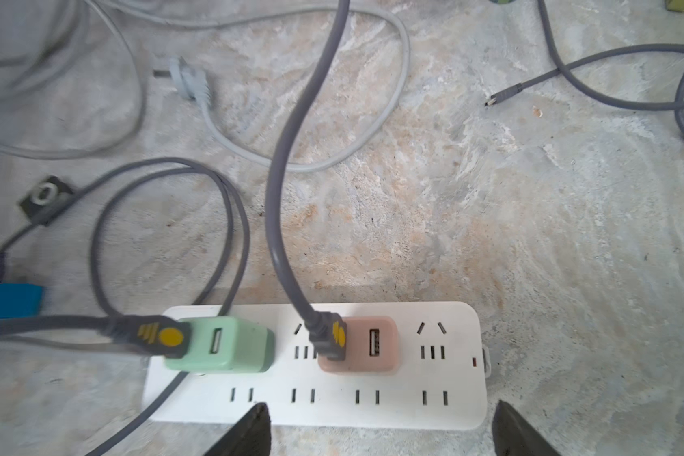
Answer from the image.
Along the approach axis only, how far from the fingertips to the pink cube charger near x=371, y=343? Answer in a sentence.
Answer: Only counting the approach direction, the pink cube charger near x=371, y=343 is forward of the fingertip plane by 0.046 m.
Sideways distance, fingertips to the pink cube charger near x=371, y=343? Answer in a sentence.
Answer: The sideways correction needed to align the end effector with the pink cube charger near x=371, y=343 is 0.004 m to the left.
